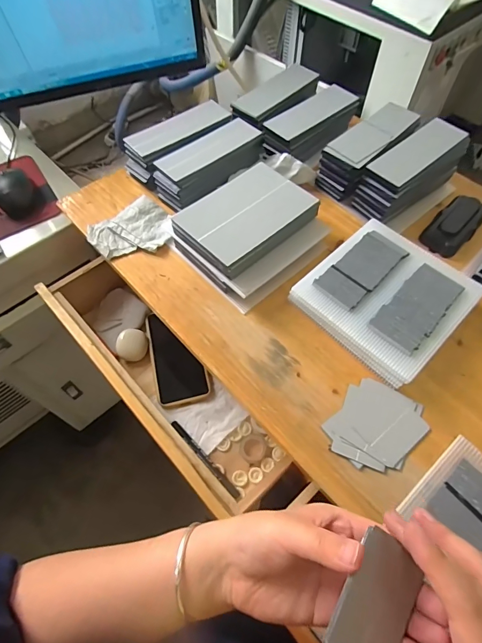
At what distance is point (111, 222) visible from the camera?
0.517 m

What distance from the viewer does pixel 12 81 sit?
712 mm

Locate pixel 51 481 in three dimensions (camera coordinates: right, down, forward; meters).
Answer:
(-0.564, 0.475, 1.120)

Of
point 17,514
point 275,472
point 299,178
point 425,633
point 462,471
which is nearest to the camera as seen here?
point 425,633

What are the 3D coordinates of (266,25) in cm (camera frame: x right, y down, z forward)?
(14.2, -161.2, 205.9)

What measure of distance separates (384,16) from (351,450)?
4.042ft

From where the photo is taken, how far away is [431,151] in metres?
0.497

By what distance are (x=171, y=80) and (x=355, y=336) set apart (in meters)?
1.670

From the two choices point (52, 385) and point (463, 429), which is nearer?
point (463, 429)

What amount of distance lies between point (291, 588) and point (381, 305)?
281 millimetres

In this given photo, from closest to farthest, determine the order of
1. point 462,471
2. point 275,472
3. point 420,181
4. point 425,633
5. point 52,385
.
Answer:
point 425,633 → point 462,471 → point 275,472 → point 420,181 → point 52,385

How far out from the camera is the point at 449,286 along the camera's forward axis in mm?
427

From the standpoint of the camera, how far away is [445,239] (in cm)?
48.6

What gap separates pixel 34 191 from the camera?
62.3 cm

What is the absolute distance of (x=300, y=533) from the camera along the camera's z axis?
8.95 inches

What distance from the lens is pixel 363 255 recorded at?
17.55 inches

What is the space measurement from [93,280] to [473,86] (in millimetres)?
1884

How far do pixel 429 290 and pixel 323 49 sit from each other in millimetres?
1549

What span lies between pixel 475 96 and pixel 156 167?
1859mm

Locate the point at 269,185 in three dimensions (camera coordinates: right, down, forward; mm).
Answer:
(37, -177, 490)

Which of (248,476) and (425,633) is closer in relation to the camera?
(425,633)

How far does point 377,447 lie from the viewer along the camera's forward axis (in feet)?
1.206

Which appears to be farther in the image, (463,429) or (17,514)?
(17,514)
